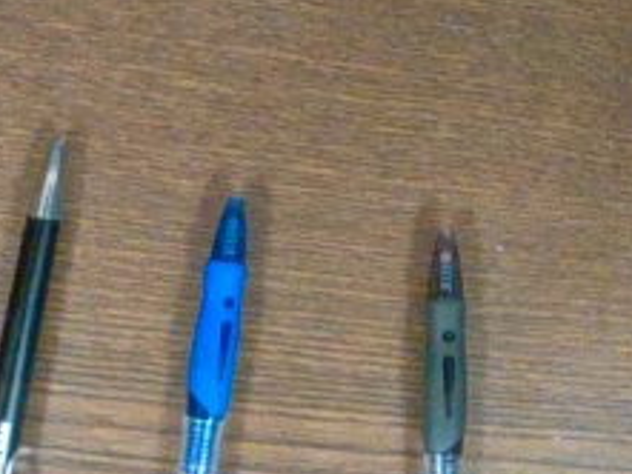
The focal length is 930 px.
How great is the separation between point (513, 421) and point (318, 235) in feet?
0.238

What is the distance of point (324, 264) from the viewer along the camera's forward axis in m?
0.255

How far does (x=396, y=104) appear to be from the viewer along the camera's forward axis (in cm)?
25.2

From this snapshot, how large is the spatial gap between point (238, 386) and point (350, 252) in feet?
0.155

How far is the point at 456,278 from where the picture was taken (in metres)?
0.251

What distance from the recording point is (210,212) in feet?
0.832

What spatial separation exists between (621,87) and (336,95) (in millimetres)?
79

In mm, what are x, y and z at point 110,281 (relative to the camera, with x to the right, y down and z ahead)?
(-56, 12, 254)

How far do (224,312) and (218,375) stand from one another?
0.64 inches

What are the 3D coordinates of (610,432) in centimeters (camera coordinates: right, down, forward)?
(8.0, 5.2, 25.8)

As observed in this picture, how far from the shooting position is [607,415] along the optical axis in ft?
0.846

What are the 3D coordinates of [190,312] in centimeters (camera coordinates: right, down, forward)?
(-3.4, 2.0, 25.5)

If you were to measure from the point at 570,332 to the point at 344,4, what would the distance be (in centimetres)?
10.9

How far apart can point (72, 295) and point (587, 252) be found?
0.140m

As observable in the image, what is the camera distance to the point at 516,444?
10.16 inches

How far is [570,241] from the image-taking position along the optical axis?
25.5 cm

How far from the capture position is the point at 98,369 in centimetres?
25.5

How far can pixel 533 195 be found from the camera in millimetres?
254
